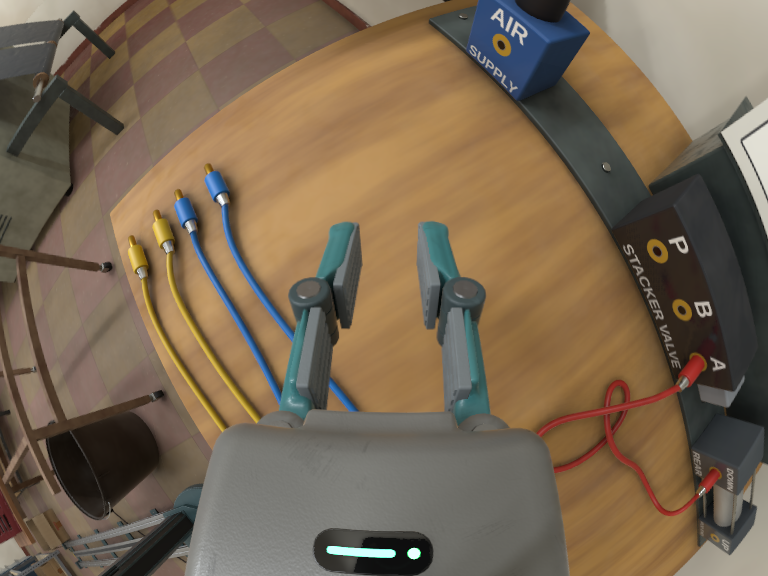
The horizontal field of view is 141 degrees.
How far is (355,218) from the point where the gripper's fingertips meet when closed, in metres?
0.108

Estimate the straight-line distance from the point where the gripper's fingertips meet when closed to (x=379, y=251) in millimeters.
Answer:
95

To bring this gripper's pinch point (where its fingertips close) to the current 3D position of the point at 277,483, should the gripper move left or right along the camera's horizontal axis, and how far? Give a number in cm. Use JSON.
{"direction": "left", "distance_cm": 2.1}

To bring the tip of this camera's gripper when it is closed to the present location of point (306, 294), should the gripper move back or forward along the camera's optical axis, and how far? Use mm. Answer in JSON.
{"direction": "back", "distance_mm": 35}

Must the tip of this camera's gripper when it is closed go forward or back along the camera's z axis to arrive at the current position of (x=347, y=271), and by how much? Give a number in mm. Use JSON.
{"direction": "back", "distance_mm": 21}

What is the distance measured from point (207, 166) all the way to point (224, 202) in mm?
44

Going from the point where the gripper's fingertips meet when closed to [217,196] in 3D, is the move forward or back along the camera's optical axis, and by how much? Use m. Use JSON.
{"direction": "forward", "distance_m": 0.089}

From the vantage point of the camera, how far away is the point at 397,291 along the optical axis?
22.8cm

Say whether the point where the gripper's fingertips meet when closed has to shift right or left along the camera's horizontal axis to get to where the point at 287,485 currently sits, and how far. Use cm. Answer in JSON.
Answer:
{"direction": "left", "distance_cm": 1.9}

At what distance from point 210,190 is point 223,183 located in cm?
1.3

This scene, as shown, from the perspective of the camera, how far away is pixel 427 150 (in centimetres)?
23.4

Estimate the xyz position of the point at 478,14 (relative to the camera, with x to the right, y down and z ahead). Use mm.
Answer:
(78, -226, 179)

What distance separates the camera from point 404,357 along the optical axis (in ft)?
0.735

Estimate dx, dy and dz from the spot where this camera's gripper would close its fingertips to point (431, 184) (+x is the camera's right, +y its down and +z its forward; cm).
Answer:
(3.5, -6.9, 9.6)

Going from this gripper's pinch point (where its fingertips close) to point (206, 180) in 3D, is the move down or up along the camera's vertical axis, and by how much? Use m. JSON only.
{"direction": "up", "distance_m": 0.080}

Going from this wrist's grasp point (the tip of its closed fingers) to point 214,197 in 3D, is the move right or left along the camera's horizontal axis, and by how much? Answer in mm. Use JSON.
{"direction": "left", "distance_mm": 142}

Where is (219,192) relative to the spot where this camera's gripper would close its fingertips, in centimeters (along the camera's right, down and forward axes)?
(-13.7, -6.7, 8.7)

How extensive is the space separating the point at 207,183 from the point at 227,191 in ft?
0.069

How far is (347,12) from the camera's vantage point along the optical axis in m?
0.986

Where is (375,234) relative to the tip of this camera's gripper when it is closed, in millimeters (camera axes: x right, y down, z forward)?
(-8, -29, 95)
